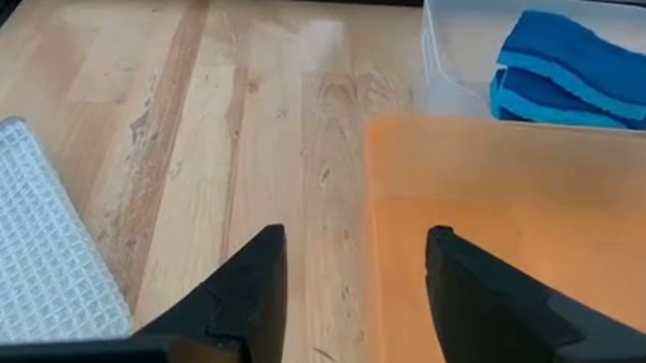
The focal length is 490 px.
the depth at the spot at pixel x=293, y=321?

26.8 centimetres

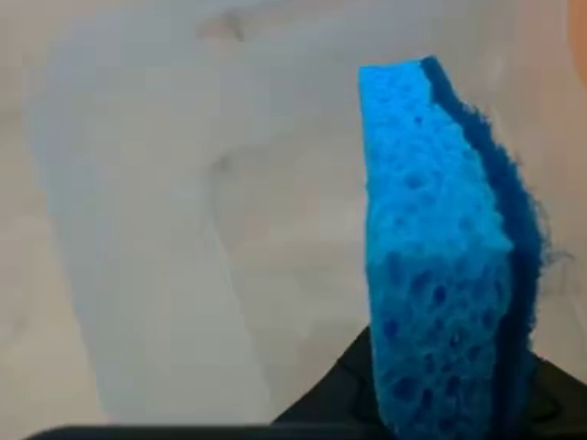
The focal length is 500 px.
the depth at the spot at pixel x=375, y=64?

19.9 centimetres

